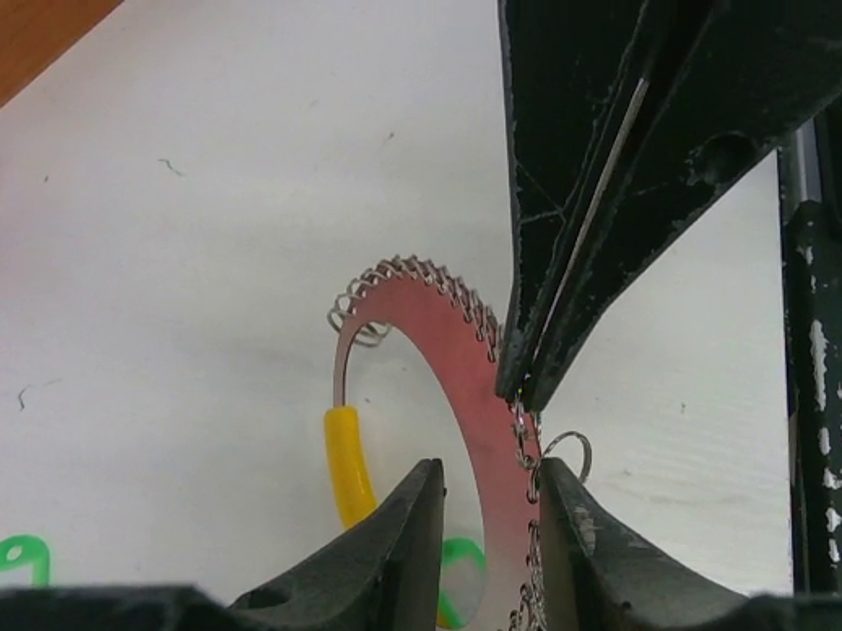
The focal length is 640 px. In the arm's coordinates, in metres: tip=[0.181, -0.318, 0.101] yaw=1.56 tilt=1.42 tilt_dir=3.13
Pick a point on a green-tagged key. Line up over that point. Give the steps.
Green-tagged key: pixel (21, 552)
Where the gripper would land: (489, 482)
Error right in the picture: about -0.164 m
Error up in the picture: about 0.004 m
Picture right, in the arm's axes = (cos(yaw), sin(yaw)) = (cos(1.56), sin(1.56)) = (0.011, 1.000)
Picture up, in the arm's axes = (-sin(yaw), cos(yaw)) = (-1.000, 0.011)
Move = error right * picture right + error up * picture up = -0.164 * (0.011, 1.000) + 0.004 * (-1.000, 0.011) = (-0.006, -0.164) m
New position = tip + move = (0.181, -0.318) + (-0.006, -0.164) = (0.175, -0.482) m
Distance to move = sqrt((-0.006)^2 + (-0.164)^2) = 0.164 m
Lined up before moving (within 0.02 m)? 0.164 >= 0.02, so no
